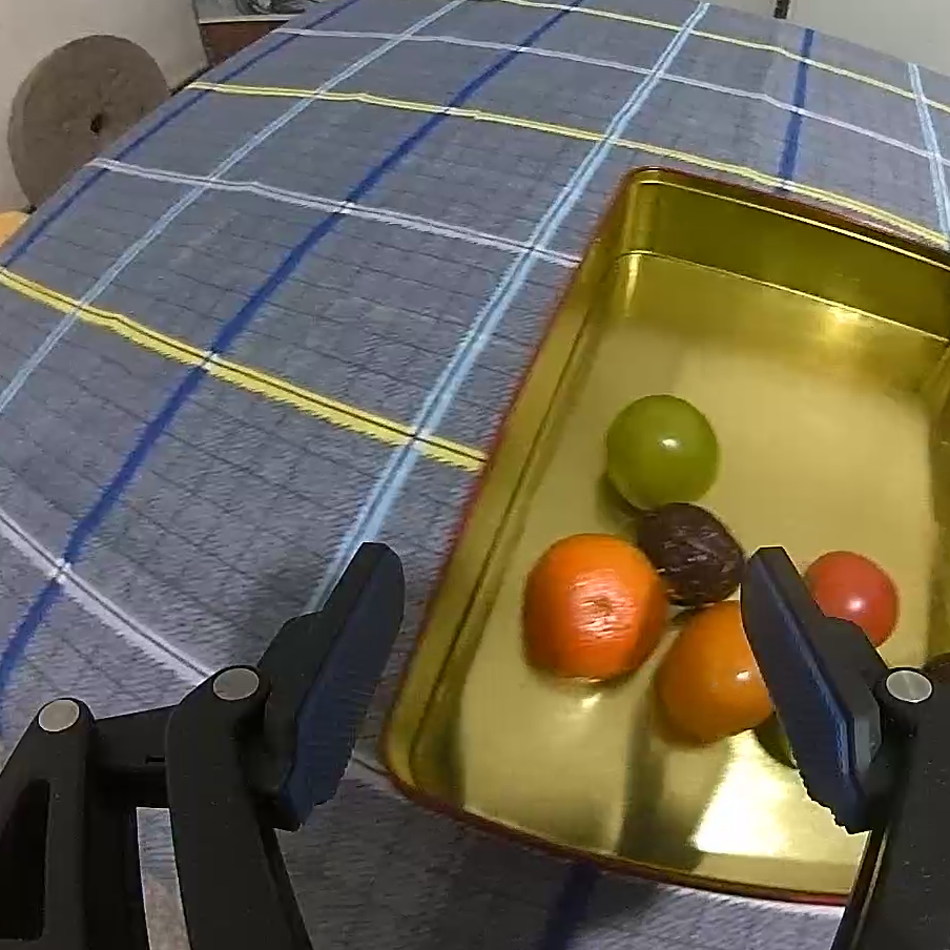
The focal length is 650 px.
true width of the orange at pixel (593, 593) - 3.7cm
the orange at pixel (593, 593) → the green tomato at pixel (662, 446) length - 5.1cm
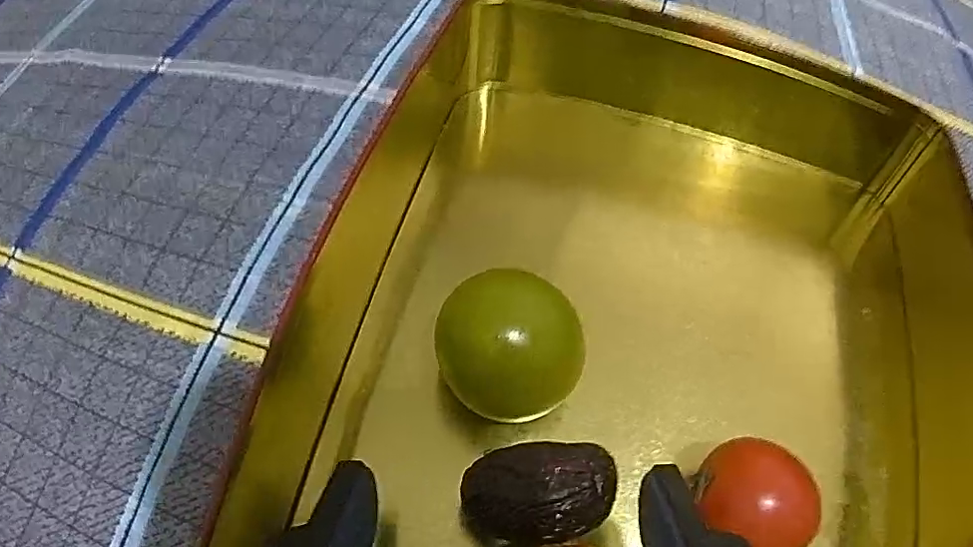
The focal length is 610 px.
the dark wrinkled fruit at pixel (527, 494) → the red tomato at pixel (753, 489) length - 5.2cm
